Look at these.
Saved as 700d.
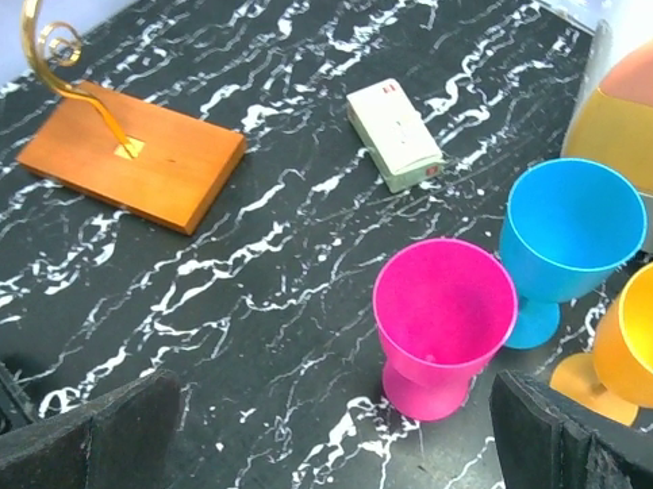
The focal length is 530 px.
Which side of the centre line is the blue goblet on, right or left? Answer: right
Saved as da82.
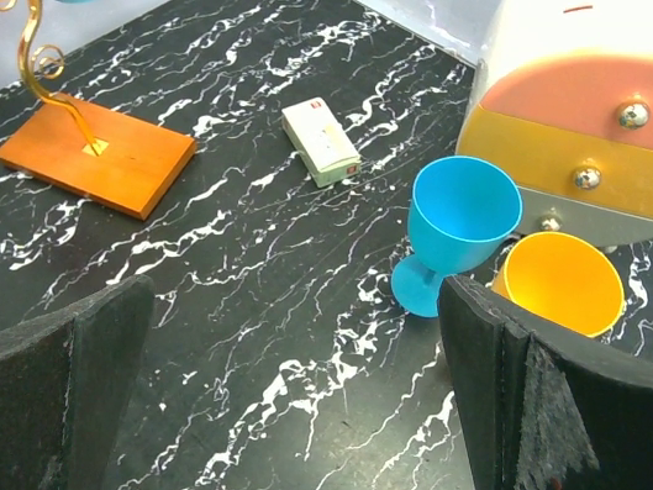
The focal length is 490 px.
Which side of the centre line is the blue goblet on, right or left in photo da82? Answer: right
